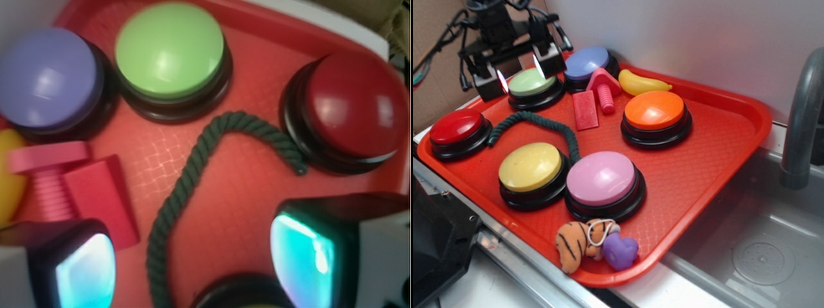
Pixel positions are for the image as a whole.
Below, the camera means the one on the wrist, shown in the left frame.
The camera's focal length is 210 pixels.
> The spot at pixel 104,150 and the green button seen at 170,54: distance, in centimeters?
Somewhere around 8.2 cm.
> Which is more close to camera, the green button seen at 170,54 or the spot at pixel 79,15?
The closer one is the green button seen at 170,54.
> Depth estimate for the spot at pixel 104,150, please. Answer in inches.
Its depth is about 6.1 in.
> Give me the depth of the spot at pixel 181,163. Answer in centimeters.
It's roughly 15.1 cm from the lens.
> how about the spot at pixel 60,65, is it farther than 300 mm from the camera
No.
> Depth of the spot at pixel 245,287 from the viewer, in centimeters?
That's 12.1 cm.
